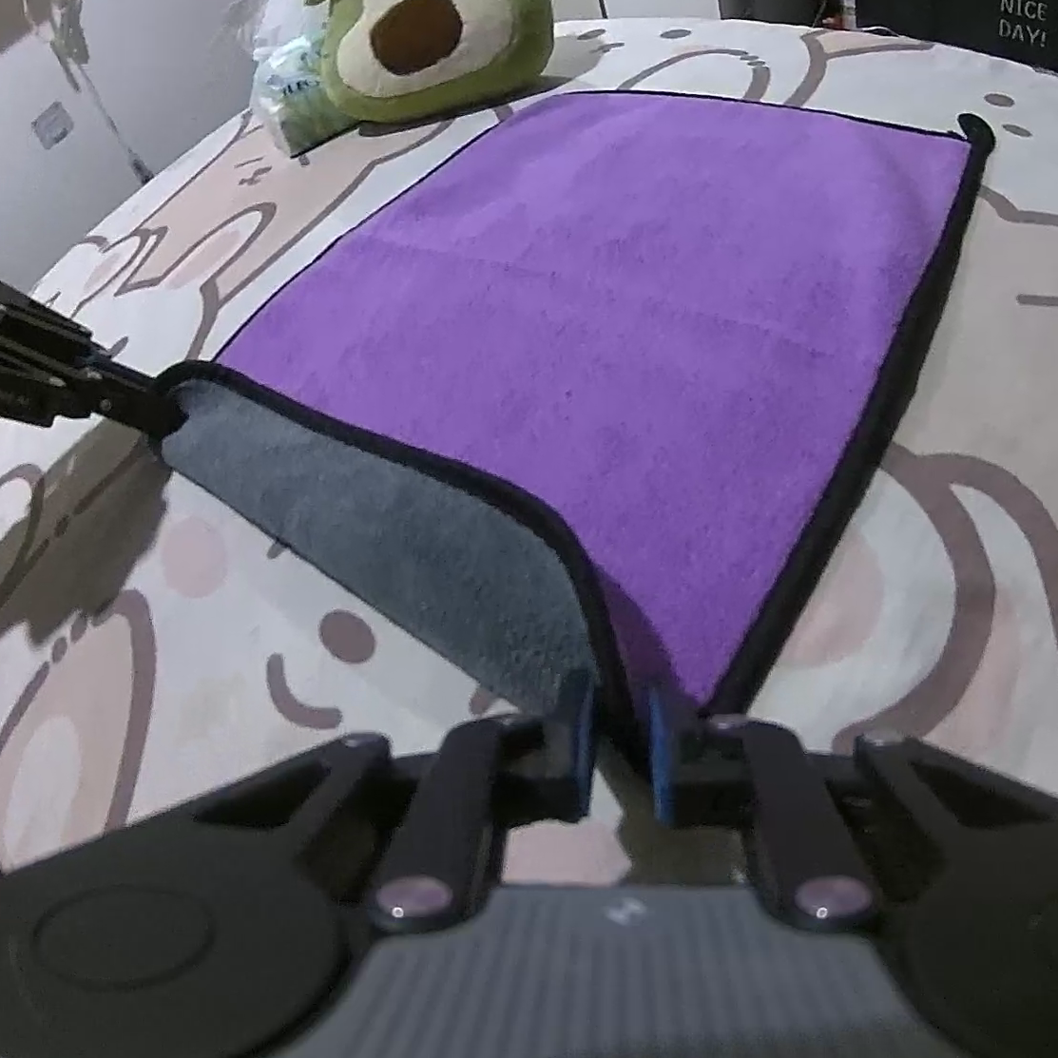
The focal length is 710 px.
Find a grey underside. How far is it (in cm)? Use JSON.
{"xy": [432, 556], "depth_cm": 19.0}
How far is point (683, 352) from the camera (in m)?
0.234
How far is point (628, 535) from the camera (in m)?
0.197
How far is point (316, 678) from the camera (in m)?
0.194
